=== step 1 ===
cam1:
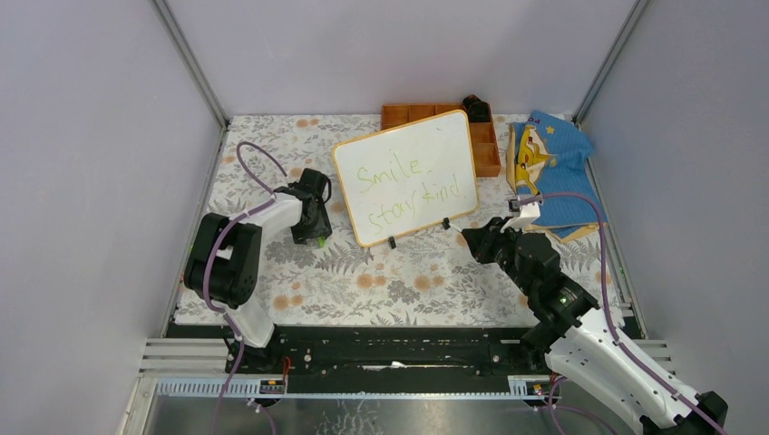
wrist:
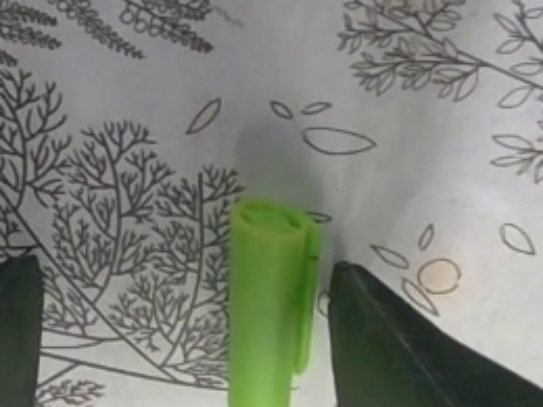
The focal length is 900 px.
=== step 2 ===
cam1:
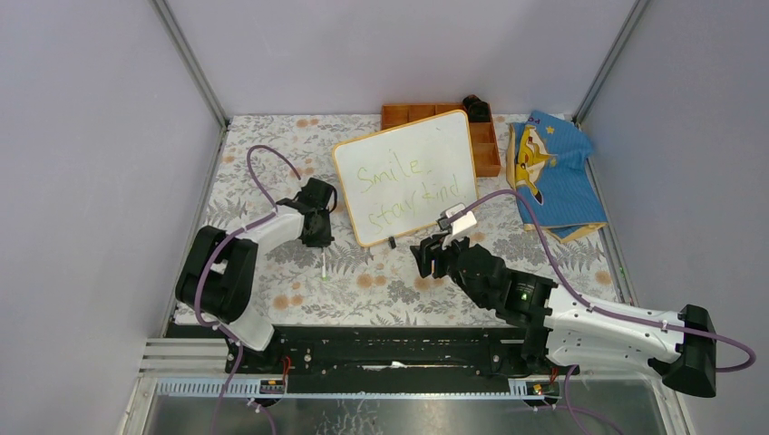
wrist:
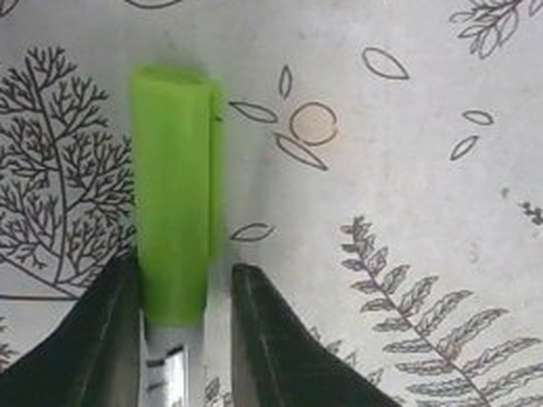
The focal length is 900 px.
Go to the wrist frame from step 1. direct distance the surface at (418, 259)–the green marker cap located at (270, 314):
0.028 meters
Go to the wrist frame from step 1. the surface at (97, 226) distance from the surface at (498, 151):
0.065 meters
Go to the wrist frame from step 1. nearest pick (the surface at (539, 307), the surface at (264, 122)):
The surface at (264, 122)
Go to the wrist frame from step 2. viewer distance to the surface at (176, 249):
0.142 meters
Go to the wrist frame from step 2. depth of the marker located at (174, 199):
0.138 meters
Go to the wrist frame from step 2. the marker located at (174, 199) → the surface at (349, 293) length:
0.037 meters
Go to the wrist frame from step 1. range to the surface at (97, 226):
0.144 meters
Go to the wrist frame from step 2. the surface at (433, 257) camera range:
0.155 meters
